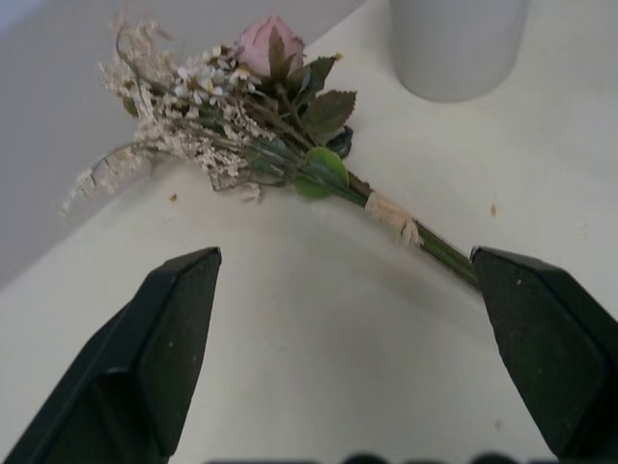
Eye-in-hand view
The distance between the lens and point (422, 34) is 0.211m.
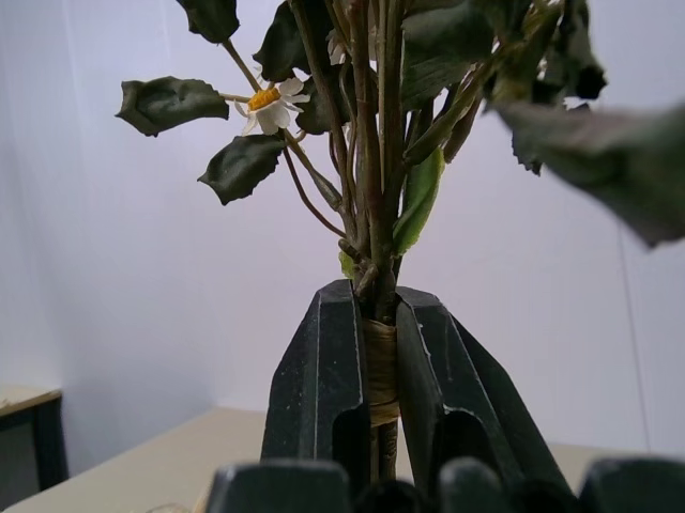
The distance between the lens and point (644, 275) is 0.493m.
